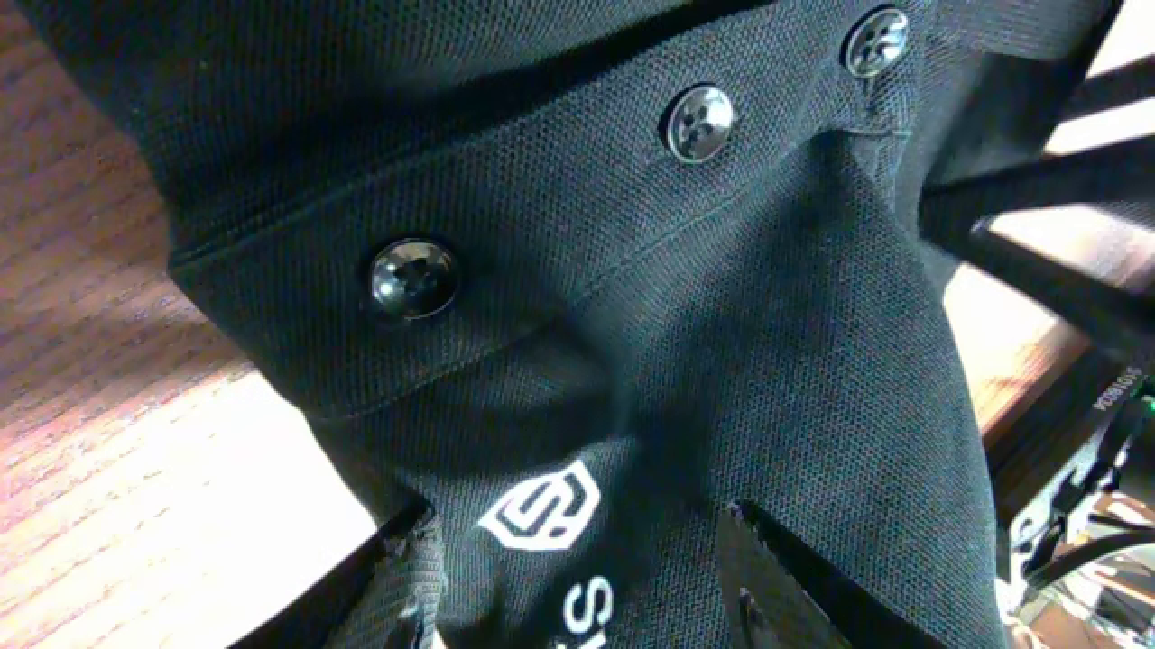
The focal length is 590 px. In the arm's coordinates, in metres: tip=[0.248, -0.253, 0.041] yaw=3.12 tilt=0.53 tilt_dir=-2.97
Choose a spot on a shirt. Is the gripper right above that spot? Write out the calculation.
Shirt: pixel (596, 325)
Where the gripper would land: (559, 512)
Gap right in the image ~ 0.006 m
Gap up in the image ~ 0.033 m
Image right, in the arm's axes = (cos(yaw), sin(yaw)) = (cos(3.12), sin(3.12)) = (-1.000, 0.022)
Image up, in the arm's axes = (-sin(yaw), cos(yaw)) = (-0.022, -1.000)
Move = gap right * image right + gap up * image up = 0.006 * (-1.000, 0.022) + 0.033 * (-0.022, -1.000) = (-0.007, -0.033) m
Target = tip + move = (0.248, -0.253) + (-0.007, -0.033) = (0.241, -0.286) m
Distance to move = sqrt((-0.007)**2 + (-0.033)**2) = 0.034 m
Lined up (within 0.02 m)? 0.034 >= 0.02, so no
